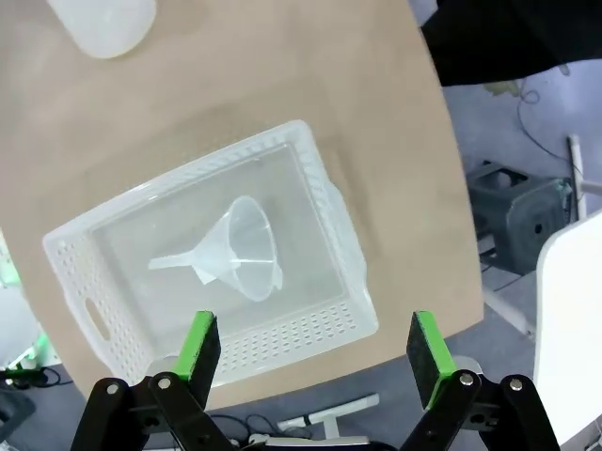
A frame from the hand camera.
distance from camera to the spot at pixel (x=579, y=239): 41 cm
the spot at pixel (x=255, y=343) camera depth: 37 cm
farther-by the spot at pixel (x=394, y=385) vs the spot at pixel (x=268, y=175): 118 cm
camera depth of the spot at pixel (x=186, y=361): 10 cm
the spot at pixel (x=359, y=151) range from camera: 36 cm
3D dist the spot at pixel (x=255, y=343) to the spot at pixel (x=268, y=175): 19 cm
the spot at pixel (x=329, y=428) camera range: 146 cm
